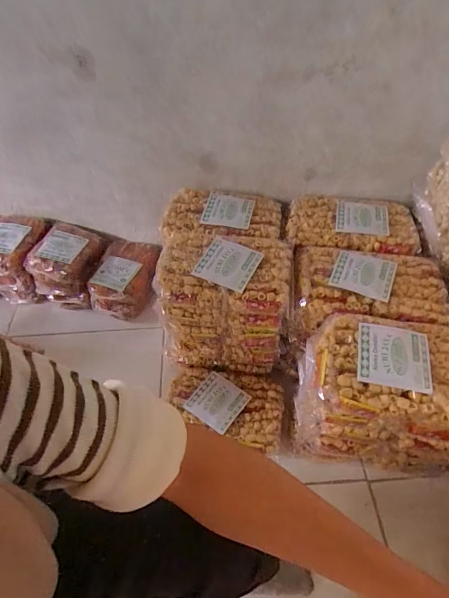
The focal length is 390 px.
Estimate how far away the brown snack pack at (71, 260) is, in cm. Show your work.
Opposite edges: (74, 225), (53, 301)
Real size ≈ 20.9 cm
Size in pixels = √((74 − 53)² + (301 − 225)²) = 79 px
Depth = focal length × real size / size in pixels = 390 × 20.9 / 79 = 103.2 cm
